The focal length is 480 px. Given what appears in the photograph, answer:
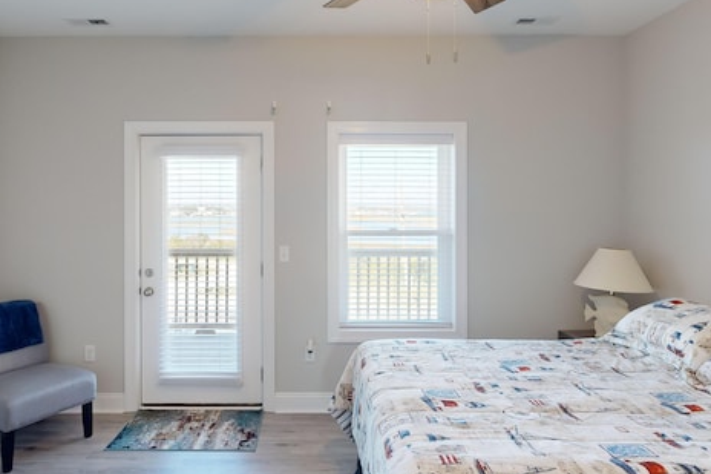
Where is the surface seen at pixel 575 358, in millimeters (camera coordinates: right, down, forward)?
(1159, 632, 2629)

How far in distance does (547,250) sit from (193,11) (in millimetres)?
2984

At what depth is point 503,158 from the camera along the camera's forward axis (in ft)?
11.8

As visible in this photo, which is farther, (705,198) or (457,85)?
(457,85)

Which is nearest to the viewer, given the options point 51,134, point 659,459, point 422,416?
point 659,459

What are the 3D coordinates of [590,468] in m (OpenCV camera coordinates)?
(0.68, 0.67, 1.46)

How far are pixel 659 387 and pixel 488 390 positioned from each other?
765 mm

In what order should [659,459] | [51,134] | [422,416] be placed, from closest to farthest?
1. [659,459]
2. [422,416]
3. [51,134]

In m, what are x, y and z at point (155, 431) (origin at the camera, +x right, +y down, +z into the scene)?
(-1.34, 1.29, 3.28)

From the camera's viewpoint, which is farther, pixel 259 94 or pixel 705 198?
pixel 259 94

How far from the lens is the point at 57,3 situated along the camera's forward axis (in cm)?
284

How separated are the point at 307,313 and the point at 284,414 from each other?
2.43 feet

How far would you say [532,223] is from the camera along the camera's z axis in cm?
363

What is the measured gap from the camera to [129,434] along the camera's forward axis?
10.6 ft

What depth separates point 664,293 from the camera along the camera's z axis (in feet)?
11.0

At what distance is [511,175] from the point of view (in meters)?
3.61

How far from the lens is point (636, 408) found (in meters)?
1.96

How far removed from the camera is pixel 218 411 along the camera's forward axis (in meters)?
3.59

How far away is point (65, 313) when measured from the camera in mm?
3556

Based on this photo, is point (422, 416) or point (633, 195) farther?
point (633, 195)

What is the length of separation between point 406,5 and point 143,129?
2069 millimetres

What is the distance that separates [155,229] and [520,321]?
2.81 m

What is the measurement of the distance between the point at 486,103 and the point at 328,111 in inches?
46.3
